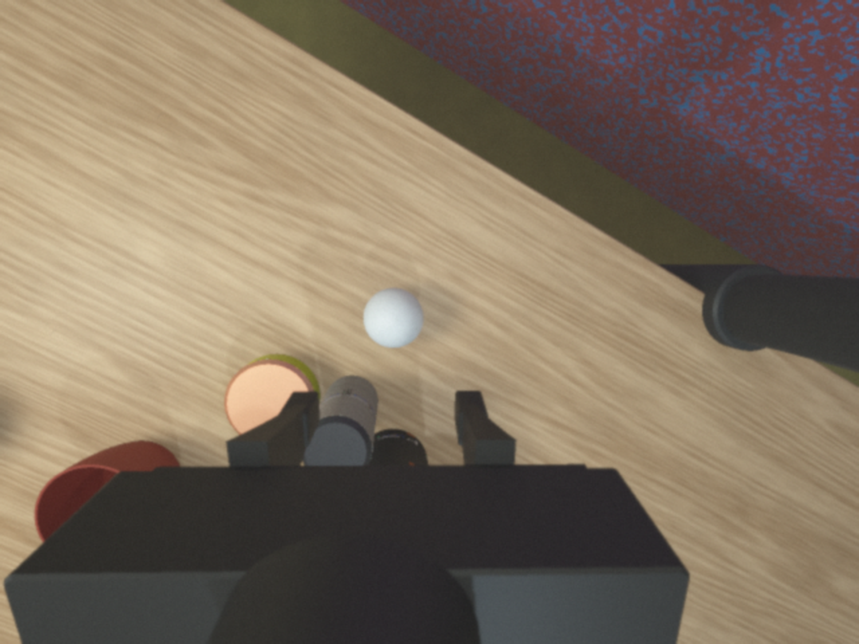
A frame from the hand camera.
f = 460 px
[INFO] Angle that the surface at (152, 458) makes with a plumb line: 7°
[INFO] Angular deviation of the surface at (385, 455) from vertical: 0°
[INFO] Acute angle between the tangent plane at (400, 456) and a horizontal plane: 90°
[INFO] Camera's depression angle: 82°
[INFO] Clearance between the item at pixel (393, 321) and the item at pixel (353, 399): 1.7 inches
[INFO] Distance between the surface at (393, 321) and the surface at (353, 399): 3.0 inches
